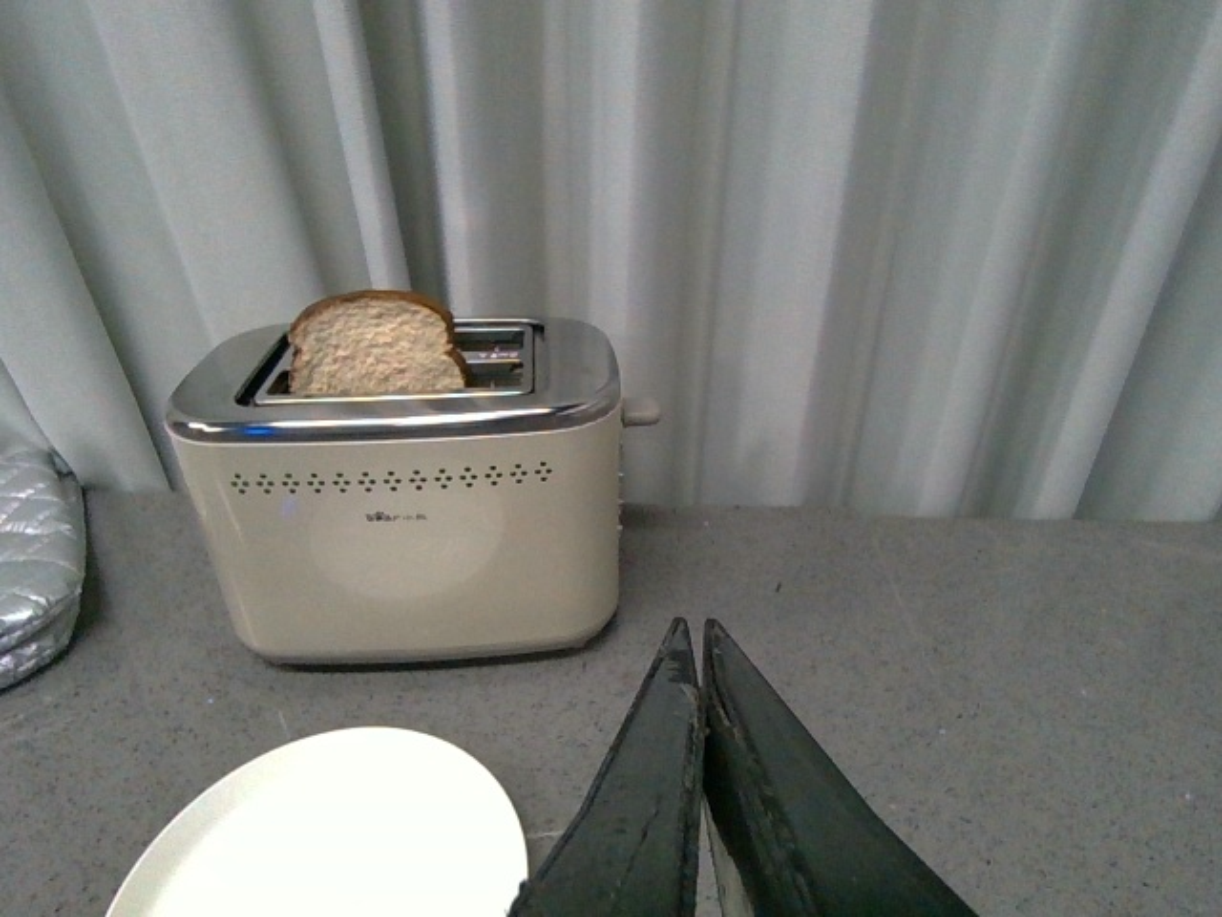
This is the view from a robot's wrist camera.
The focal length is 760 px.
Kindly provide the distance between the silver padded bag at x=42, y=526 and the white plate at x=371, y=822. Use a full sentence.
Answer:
distance from the silver padded bag at x=42, y=526 to the white plate at x=371, y=822 is roughly 373 millimeters
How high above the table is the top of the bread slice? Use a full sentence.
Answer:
The top of the bread slice is 227 millimeters above the table.
